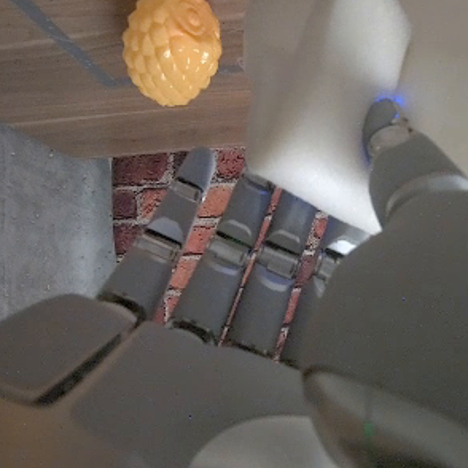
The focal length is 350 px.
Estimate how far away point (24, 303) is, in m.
0.607
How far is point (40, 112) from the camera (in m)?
0.535
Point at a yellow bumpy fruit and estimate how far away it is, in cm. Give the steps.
Position in the image: (172, 43)
Opposite edges: (131, 78), (212, 11)
Size in the image = √((212 − 131)² + (78 − 11)²) = 105 px
Physical size ≈ 9.4 cm
Depth = focal length × physical size ÷ size in the image = 350 × 9.4 ÷ 105 = 31.3 cm
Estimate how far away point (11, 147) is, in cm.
59.4
